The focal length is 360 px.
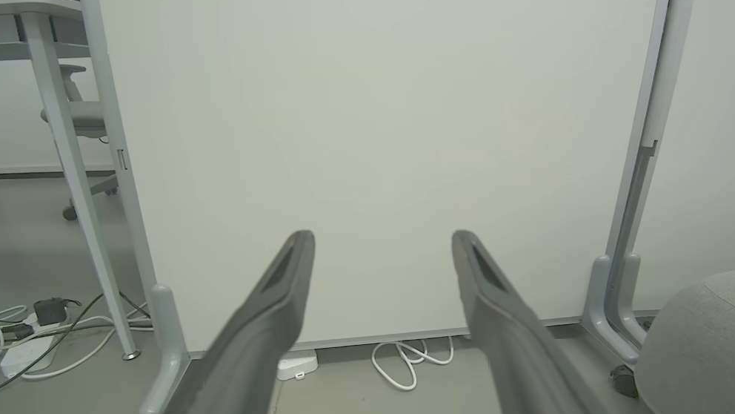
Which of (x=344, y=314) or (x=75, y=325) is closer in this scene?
(x=344, y=314)

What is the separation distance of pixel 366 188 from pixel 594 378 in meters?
0.67

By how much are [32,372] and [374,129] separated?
3.251 feet

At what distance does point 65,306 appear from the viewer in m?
1.10

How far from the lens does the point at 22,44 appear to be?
772 mm

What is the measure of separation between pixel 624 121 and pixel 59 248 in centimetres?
211.9

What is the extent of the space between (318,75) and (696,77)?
2.484 feet

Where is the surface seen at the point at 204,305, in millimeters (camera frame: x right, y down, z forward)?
(-336, 204, 767)

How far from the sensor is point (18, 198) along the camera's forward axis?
242.0cm

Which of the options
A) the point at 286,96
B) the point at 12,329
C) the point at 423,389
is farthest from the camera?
the point at 12,329

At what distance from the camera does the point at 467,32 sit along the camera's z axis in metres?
0.62

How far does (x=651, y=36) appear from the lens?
0.65 m

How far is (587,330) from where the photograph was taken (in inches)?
33.26

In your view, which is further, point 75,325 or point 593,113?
point 75,325

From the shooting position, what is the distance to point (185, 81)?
63.0 centimetres

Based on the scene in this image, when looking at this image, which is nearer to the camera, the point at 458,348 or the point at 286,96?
the point at 286,96

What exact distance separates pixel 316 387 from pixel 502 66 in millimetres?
762

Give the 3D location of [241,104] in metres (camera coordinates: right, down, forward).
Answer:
(-0.215, -0.177, 0.647)

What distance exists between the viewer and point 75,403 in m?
0.77

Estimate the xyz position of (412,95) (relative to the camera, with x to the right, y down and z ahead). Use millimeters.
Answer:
(84, -202, 656)

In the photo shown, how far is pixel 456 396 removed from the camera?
0.75m

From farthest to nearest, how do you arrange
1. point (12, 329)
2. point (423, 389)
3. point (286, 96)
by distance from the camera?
1. point (12, 329)
2. point (423, 389)
3. point (286, 96)
